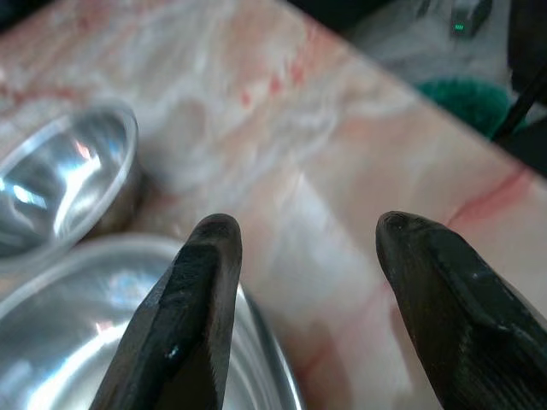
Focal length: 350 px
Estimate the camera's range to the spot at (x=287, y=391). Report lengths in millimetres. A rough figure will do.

106 mm.

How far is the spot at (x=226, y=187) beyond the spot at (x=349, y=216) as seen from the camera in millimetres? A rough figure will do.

39 mm.

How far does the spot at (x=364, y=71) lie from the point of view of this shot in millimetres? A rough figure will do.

220 mm.

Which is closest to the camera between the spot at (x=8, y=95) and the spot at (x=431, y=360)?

The spot at (x=431, y=360).

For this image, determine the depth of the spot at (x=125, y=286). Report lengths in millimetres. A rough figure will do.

155 mm.

